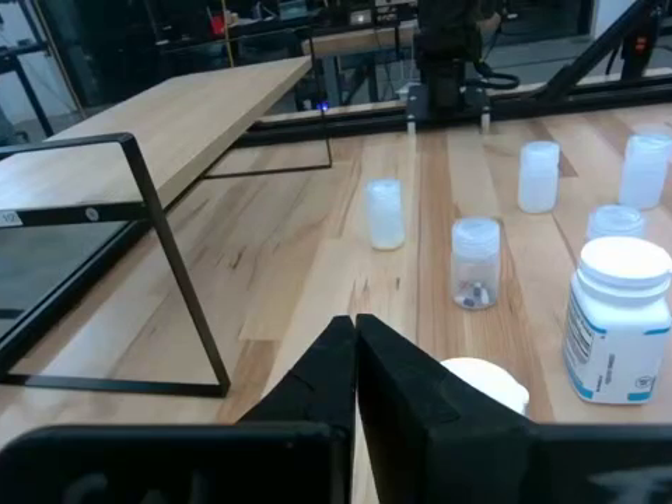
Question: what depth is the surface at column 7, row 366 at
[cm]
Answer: The camera is 35.9 cm from the surface at column 7, row 366.

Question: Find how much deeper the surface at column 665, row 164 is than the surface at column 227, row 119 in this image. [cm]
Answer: 5.6 cm behind.

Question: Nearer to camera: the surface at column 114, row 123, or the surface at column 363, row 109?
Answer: Should be the surface at column 114, row 123.

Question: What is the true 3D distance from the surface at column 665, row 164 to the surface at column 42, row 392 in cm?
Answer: About 54.8 cm, straight-line.

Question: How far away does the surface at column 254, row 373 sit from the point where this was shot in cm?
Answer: Its depth is about 32.1 cm.

